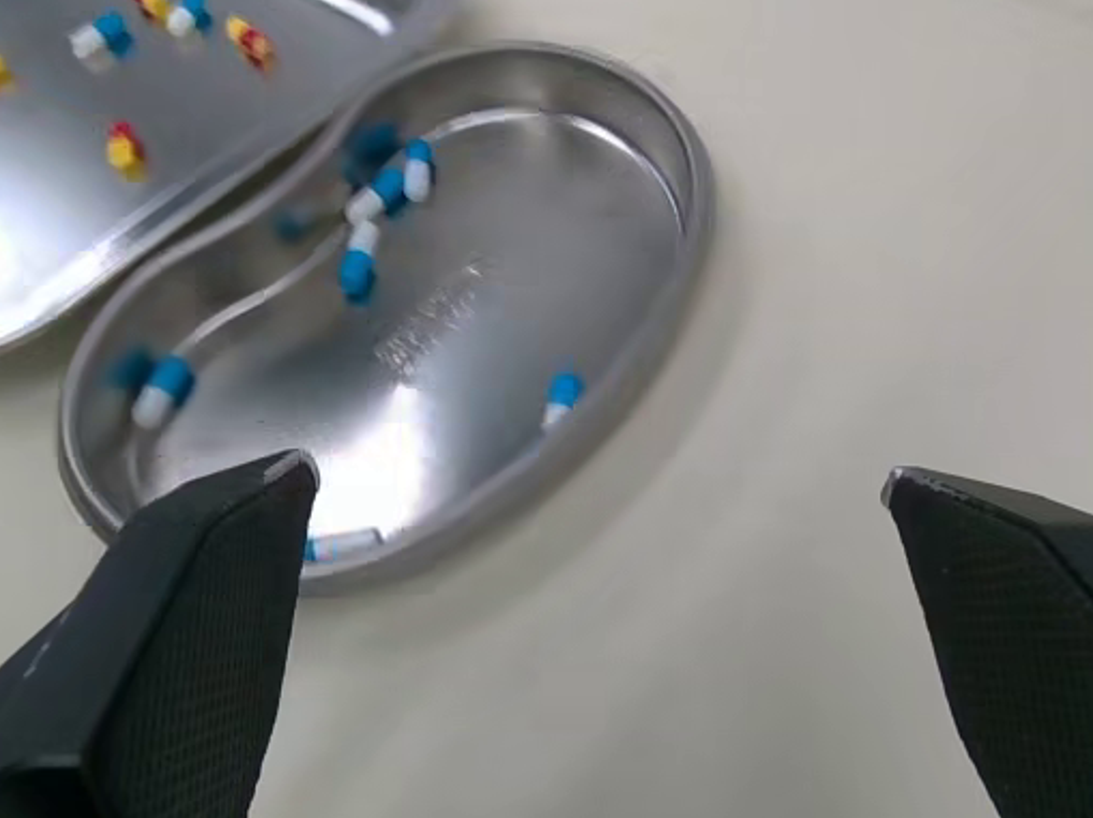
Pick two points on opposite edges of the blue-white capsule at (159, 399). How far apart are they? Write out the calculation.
Actual span: about 2.0 cm
Edge pixels: (141, 428), (186, 360)
Apparent span = sqrt((186 - 141)^2 + (428 - 360)^2) = 82 px
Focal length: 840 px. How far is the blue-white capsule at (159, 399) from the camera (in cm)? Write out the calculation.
Depth = focal length * actual span / apparent span = 840 * 2.0 / 82 = 20.5 cm
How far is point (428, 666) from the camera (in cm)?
17.2
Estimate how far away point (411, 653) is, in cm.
17.5
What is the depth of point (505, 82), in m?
0.247
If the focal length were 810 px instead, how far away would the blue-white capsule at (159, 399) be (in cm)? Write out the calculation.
Depth = focal length * actual span / apparent span = 810 * 2.0 / 82 = 19.8 cm
